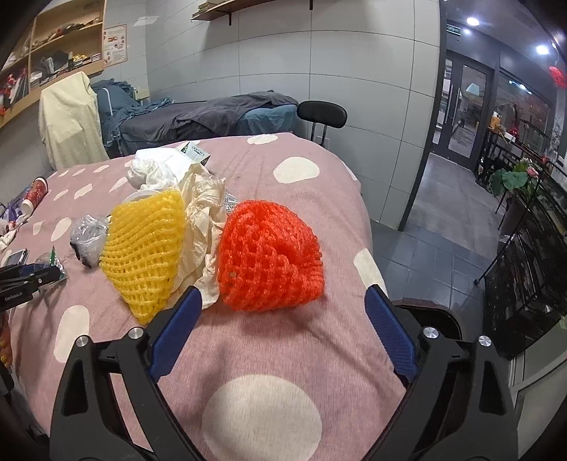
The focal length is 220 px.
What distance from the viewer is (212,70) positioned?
1377 millimetres

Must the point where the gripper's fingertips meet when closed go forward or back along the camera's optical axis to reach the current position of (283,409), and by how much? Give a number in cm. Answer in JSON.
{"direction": "back", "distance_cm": 3.8}

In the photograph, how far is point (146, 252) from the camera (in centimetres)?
13.0

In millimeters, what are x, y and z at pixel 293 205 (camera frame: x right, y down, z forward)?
(10, -29, 261)

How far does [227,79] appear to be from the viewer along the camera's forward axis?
1.361 m

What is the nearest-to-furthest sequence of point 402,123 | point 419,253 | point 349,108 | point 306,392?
point 306,392 → point 402,123 → point 349,108 → point 419,253

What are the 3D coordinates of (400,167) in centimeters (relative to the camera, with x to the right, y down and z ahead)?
(65.6, -35.0, 107.7)

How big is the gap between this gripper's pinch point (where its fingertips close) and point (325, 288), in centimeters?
4.7

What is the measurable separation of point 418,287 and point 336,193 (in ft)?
3.277

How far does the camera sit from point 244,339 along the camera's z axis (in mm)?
130

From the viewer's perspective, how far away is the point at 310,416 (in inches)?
3.51

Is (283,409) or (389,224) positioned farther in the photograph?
(389,224)

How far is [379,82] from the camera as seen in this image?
87.0 cm

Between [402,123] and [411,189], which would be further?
[411,189]

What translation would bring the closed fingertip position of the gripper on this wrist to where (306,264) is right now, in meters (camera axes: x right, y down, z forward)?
(0.013, -0.014, 0.007)

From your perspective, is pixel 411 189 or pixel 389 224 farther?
pixel 389 224

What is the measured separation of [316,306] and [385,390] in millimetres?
83

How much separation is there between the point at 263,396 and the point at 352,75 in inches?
51.28

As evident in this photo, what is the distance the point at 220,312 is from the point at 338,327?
85 millimetres

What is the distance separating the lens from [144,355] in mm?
56

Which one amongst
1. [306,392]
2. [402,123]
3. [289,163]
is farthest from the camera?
[402,123]

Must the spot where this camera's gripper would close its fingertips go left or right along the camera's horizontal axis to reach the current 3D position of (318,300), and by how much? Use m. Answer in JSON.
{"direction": "right", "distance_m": 0.023}

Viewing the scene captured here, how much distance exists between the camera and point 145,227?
0.132 meters

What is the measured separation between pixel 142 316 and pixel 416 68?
1283 millimetres

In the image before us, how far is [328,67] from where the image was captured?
0.966m

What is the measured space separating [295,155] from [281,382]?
317 mm

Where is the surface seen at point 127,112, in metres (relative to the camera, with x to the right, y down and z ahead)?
(-1.520, -1.127, 1.468)
